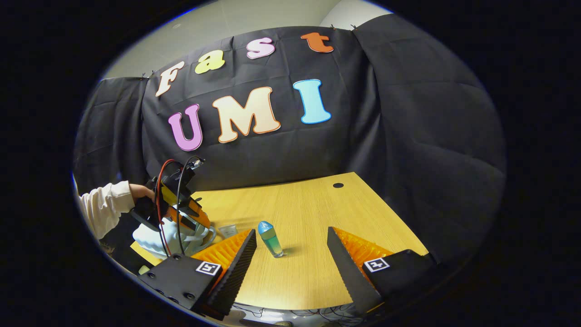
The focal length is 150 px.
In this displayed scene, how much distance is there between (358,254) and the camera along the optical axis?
87 mm

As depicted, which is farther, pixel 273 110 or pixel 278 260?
pixel 273 110

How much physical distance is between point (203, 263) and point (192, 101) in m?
1.108

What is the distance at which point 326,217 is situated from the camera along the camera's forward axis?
1.652 feet

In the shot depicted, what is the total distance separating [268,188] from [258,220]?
31.1 cm

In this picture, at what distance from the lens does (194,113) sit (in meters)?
0.732

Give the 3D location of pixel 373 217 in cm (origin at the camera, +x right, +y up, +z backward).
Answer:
(29.1, -20.1, -42.9)

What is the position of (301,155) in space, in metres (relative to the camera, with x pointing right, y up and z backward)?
(0.063, 0.079, -0.842)

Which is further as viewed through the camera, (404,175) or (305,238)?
(404,175)

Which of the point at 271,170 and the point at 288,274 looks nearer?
the point at 288,274

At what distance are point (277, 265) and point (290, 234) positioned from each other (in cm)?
14.1

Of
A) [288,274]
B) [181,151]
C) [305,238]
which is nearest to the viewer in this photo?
[288,274]

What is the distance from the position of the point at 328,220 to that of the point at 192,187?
40.20 inches

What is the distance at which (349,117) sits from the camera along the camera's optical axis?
790 mm

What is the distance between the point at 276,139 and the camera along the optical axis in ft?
2.681

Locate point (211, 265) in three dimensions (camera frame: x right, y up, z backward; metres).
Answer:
(-0.053, -0.073, -0.065)

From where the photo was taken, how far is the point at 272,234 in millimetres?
309

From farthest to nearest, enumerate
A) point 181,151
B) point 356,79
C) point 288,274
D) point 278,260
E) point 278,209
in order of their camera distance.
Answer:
point 181,151 > point 356,79 > point 278,209 > point 278,260 > point 288,274

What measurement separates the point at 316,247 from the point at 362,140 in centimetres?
76.8

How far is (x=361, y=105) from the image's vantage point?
785mm

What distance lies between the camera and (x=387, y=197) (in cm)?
86.5

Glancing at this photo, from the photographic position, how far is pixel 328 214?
20.41 inches

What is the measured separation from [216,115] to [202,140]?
0.204 metres
